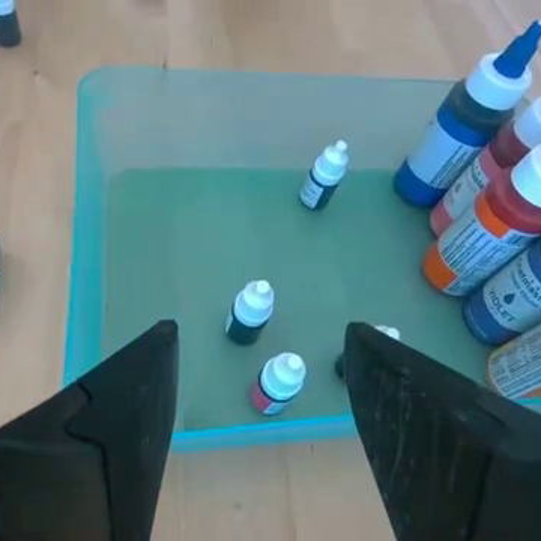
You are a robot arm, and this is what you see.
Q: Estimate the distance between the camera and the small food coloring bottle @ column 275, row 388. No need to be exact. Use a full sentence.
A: The small food coloring bottle @ column 275, row 388 has a depth from the camera of 21 cm.
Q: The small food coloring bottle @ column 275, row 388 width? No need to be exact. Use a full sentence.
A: The real width of the small food coloring bottle @ column 275, row 388 is roughly 2 cm.
